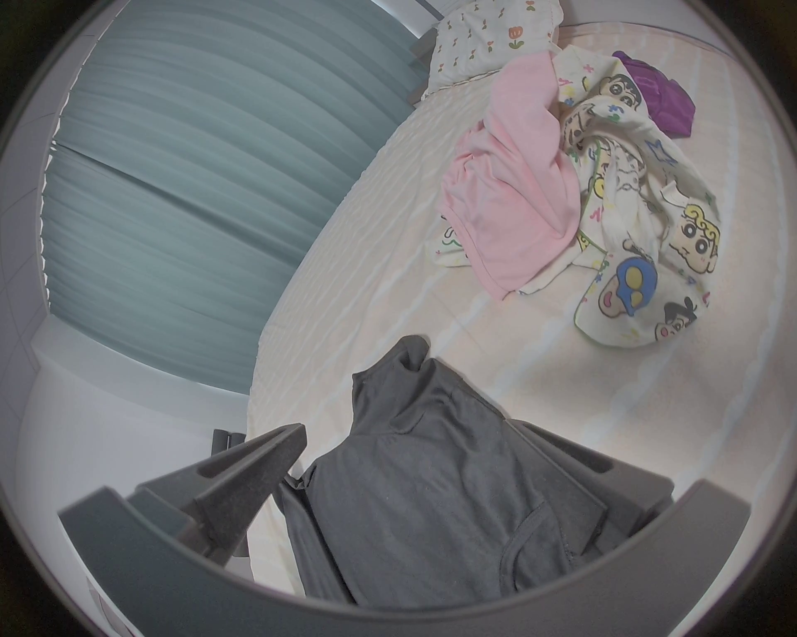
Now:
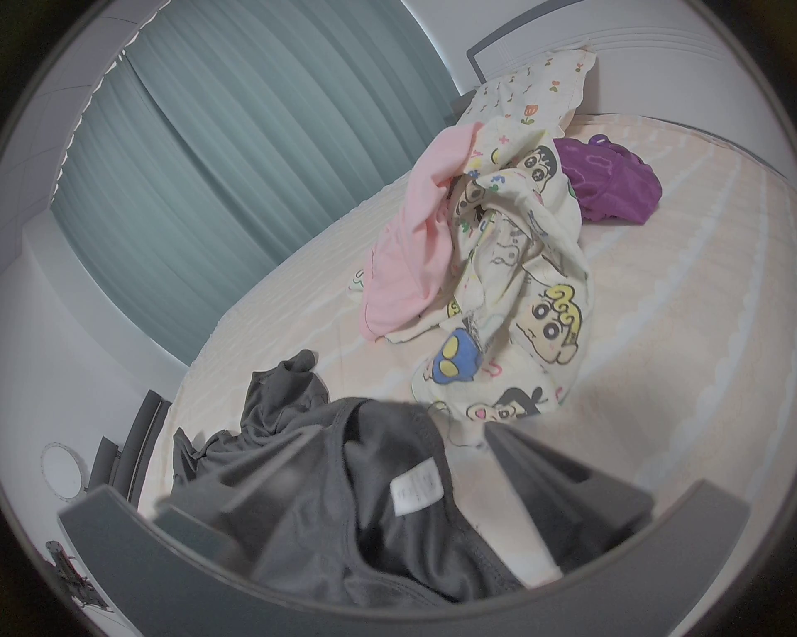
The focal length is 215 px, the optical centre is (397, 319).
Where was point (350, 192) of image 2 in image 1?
[344, 171]
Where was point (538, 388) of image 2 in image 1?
[687, 298]
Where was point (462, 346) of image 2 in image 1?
[645, 274]
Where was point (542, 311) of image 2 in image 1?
[691, 230]
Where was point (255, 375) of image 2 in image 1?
[356, 377]
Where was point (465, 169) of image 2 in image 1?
[560, 97]
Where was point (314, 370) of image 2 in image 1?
[431, 354]
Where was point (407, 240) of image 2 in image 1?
[536, 178]
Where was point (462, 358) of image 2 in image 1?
[646, 285]
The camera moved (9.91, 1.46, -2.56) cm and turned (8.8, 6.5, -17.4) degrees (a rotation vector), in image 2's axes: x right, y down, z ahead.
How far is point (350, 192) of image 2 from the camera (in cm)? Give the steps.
In image 1: (344, 171)
Lens distortion: too large to triangulate
Estimated depth ≈ 123.4 cm
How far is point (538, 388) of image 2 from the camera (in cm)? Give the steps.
In image 1: (687, 298)
Lens distortion: too large to triangulate
Estimated depth ≈ 11.6 cm
